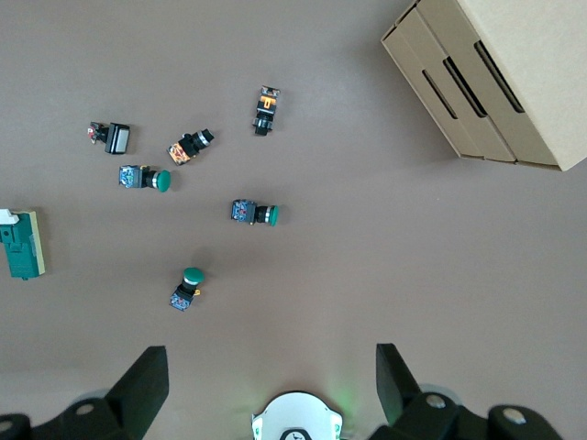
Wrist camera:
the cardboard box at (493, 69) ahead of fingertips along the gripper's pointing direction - 22.0 centimetres
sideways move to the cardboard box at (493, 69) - right: 21.7 centimetres
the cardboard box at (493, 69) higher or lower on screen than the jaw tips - higher
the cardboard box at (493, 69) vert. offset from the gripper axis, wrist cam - up: 19.2 centimetres
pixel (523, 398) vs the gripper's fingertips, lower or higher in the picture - lower
